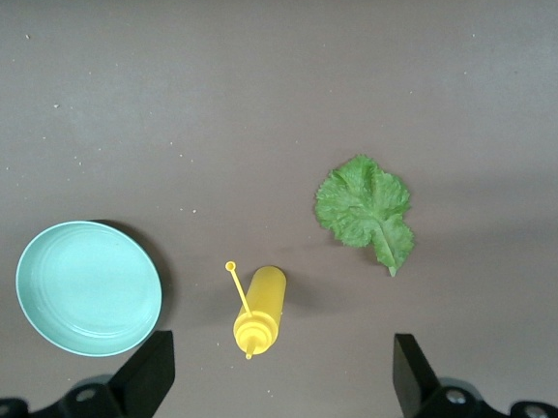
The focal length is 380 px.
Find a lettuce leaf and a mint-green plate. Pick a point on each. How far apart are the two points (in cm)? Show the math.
Lettuce leaf: at (362, 199), depth ≈ 49.7 cm
Mint-green plate: at (89, 285), depth ≈ 52.8 cm
Difference in the image plane ≈ 40.2 cm
Depth difference = 52.8 − 49.7 = 3.1 cm
Distance = √(difference in the image plane² + depth difference²) = √(40.2² + 3.1²) = 40.3 cm
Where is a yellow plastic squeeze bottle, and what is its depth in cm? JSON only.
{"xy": [256, 325], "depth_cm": 38.4}
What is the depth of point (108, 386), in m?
0.114
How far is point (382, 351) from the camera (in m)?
0.552
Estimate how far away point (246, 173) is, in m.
0.502
